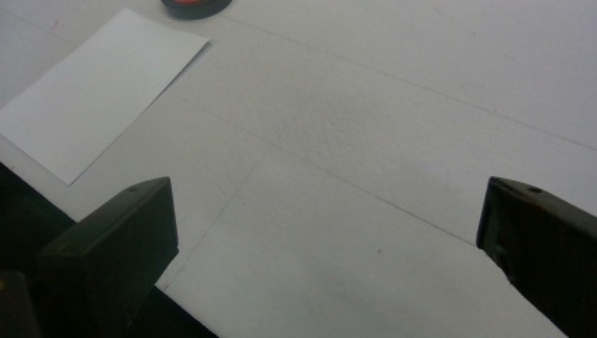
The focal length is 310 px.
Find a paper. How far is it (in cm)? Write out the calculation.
Position in the image: (99, 90)
Endpoints: (28, 154), (158, 23)
Span in the image = √((158 - 28)² + (154 - 23)²) = 185 px
Actual span ≈ 15.0 cm
Distance = focal length × actual span / span in the image = 310 × 15.0 / 185 = 25.1 cm
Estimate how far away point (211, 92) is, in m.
0.232
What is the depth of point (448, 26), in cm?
24.4
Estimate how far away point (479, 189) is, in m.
0.178
